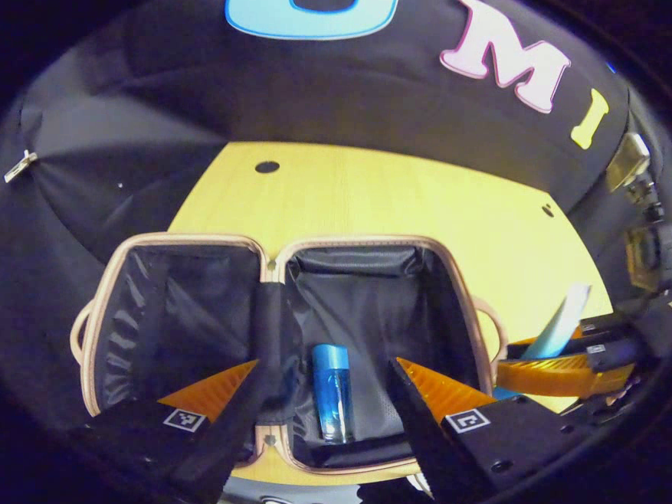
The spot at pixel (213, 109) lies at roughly 37.0 centimetres from the camera.
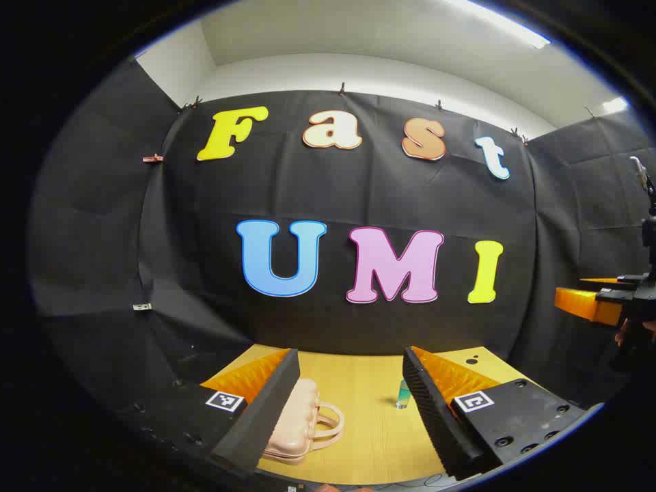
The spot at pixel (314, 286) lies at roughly 82.3 centimetres from the camera.
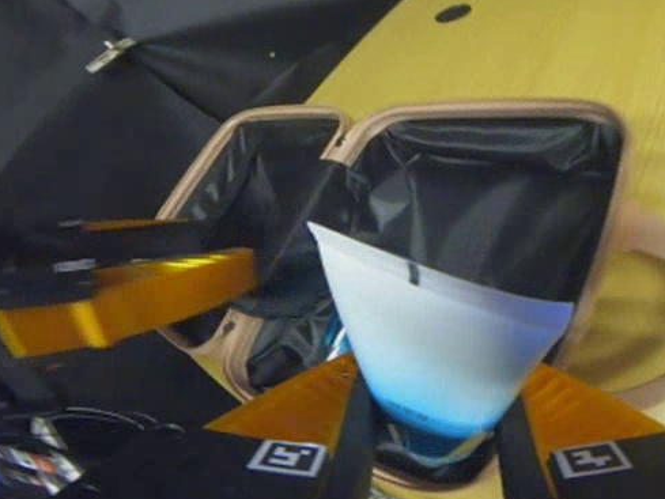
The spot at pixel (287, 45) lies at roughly 62.4 centimetres from the camera.
